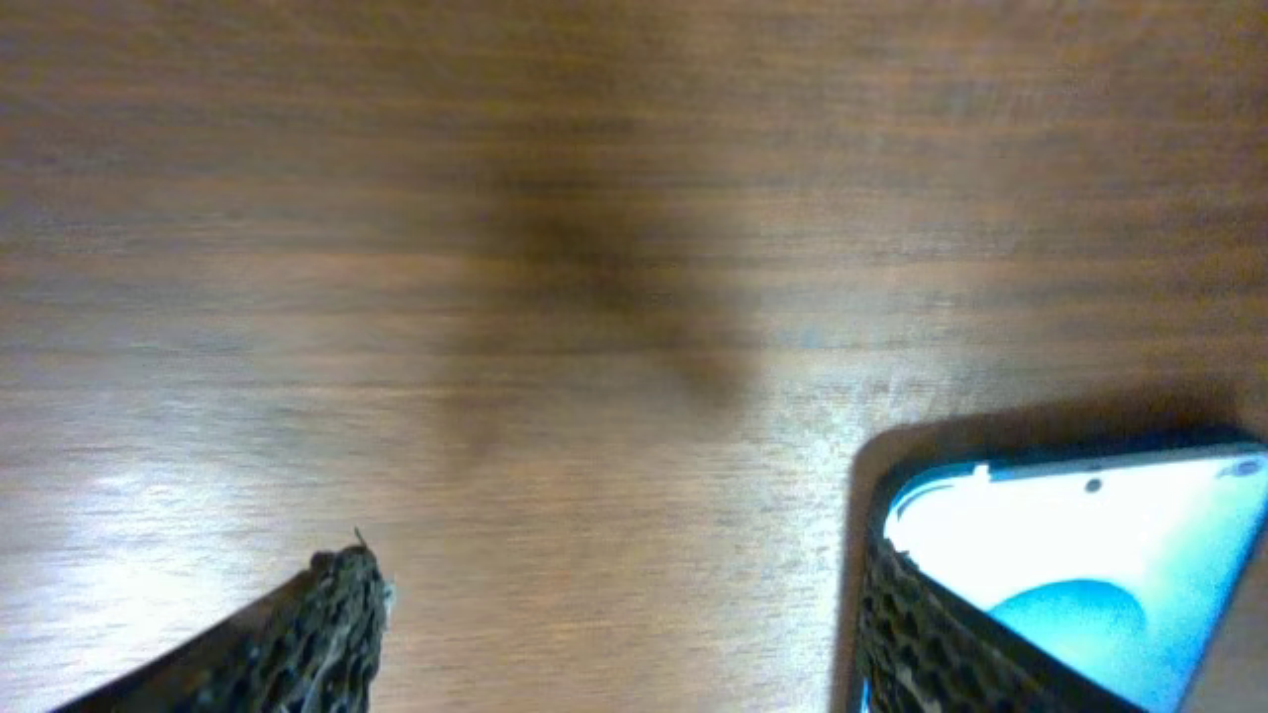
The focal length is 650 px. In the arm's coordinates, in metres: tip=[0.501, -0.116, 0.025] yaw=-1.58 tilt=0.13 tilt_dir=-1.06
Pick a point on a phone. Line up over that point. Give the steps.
Phone: at (1090, 541)
Going straight down, the gripper lands at: (612, 470)
Gap right in the picture ≈ 0.097 m
Gap up in the picture ≈ -0.017 m
Picture right, in the arm's axes = (cos(yaw), sin(yaw)) = (cos(-1.58), sin(-1.58)) = (-0.009, -1.000)
Picture up, in the arm's axes = (-sin(yaw), cos(yaw)) = (1.000, -0.009)
Move = gap right * picture right + gap up * picture up = 0.097 * (-0.009, -1.000) + (-0.017) * (1.000, -0.009) = (-0.018, -0.097) m
Target = tip + move = (0.501, -0.116) + (-0.018, -0.097) = (0.483, -0.213) m
Distance to move = sqrt((-0.018)^2 + (-0.097)^2) = 0.099 m
Lined up before the move (within 0.02 m)? 0.099 >= 0.02, so no
